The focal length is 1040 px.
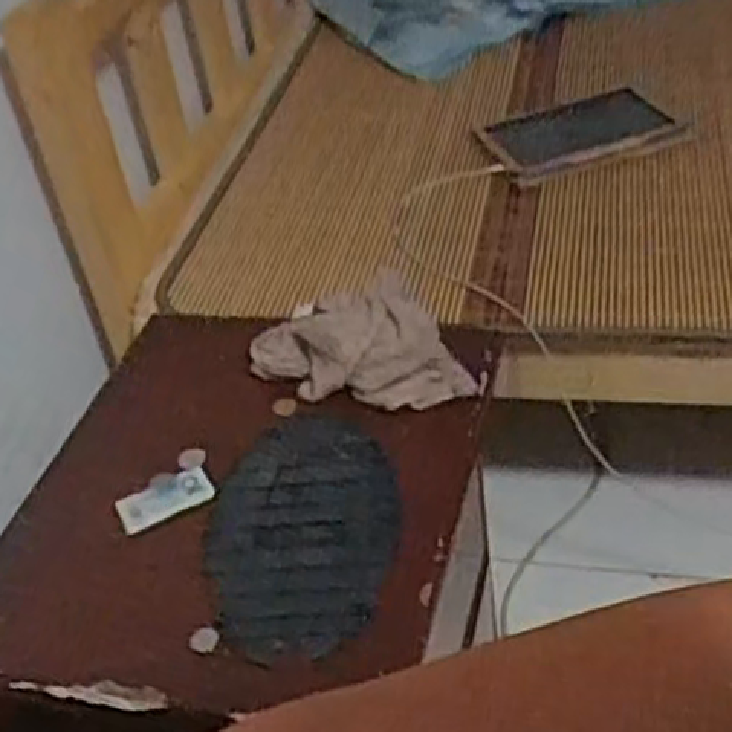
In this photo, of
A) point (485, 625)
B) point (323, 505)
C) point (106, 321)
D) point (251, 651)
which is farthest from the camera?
point (106, 321)

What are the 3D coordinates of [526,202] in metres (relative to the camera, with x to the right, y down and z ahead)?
(0.176, -0.179, 1.138)

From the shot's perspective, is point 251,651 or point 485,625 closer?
point 251,651

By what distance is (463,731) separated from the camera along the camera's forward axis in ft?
1.056

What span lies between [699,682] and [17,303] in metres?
0.907

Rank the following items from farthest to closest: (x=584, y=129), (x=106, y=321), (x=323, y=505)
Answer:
(x=584, y=129) → (x=106, y=321) → (x=323, y=505)

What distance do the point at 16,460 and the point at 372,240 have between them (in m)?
0.464

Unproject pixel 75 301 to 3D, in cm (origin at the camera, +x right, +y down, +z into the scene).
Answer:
(-31.5, -7.0, 112.5)

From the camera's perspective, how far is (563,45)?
1178mm

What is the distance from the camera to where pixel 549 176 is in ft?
3.748

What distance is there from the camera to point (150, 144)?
4.049 feet

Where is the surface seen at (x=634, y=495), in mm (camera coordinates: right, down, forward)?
(312, 151, 1211)

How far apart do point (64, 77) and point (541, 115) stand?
22.13 inches

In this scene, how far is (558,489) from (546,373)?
0.314 meters

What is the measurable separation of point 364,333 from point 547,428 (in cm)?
40.2

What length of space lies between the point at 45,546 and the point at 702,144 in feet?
2.663

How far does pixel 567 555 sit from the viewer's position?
121.4 cm

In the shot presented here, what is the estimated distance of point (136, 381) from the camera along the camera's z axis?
0.836 metres

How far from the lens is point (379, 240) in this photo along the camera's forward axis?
1193 mm

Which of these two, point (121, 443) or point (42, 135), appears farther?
point (42, 135)

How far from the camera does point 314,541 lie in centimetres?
69.6

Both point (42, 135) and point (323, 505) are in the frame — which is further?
point (42, 135)

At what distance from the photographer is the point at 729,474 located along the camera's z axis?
1215mm
